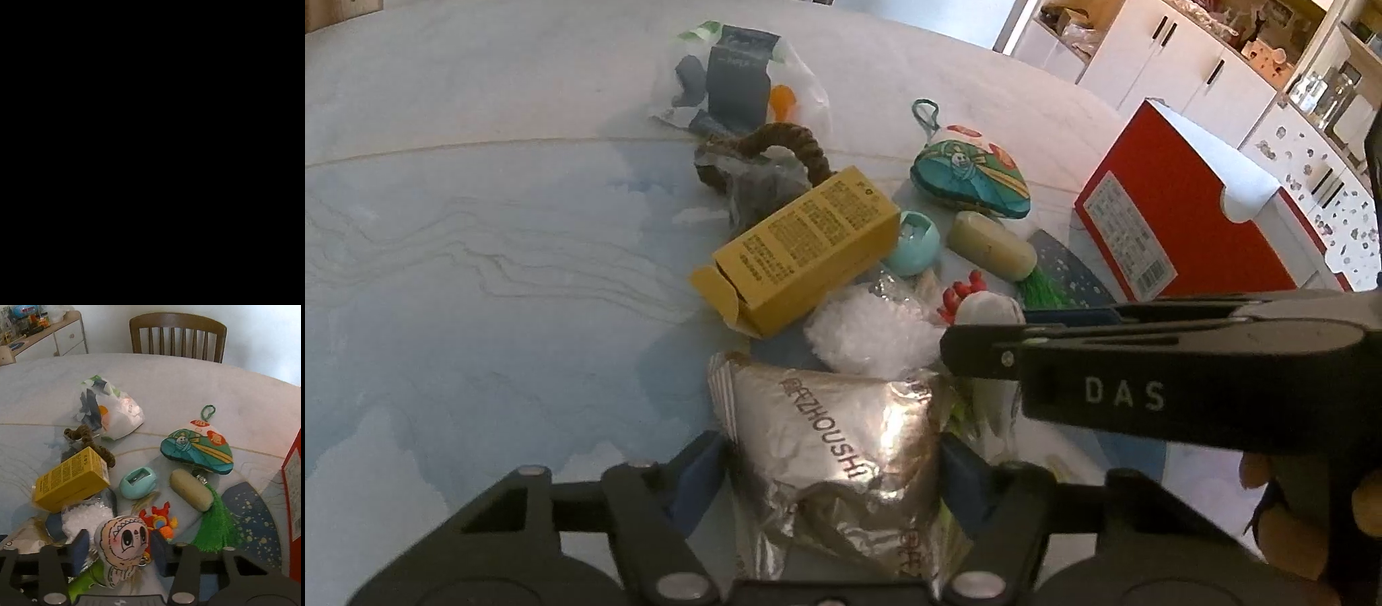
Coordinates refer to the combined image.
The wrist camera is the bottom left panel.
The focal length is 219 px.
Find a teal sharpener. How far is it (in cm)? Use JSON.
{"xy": [138, 483], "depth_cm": 21.4}
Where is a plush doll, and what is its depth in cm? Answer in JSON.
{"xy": [123, 544], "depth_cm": 13.5}
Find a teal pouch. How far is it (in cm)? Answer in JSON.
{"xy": [197, 454], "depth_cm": 21.7}
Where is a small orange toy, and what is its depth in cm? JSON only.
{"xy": [160, 521], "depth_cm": 19.1}
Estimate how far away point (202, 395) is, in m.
0.338
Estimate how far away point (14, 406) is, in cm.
39.0
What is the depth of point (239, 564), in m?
0.074
